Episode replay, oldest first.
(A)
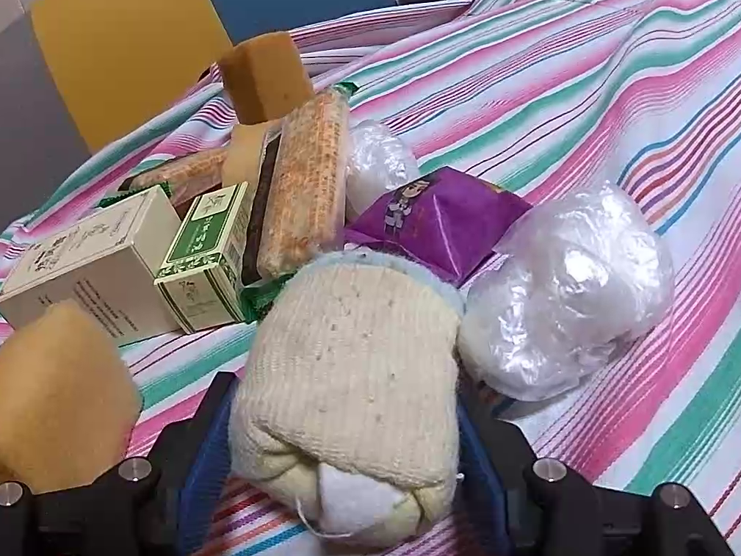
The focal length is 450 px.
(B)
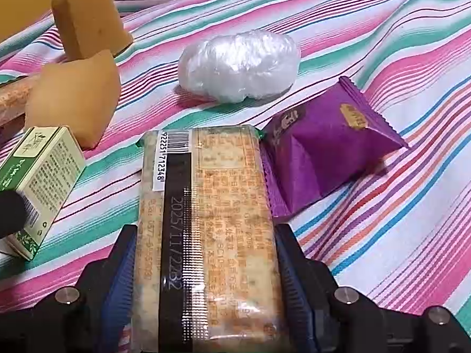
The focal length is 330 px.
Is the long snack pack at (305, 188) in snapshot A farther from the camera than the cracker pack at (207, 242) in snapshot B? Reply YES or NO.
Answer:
YES
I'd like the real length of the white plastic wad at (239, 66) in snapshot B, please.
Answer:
7.3cm
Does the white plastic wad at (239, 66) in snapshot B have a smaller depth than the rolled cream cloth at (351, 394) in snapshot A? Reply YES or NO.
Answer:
NO
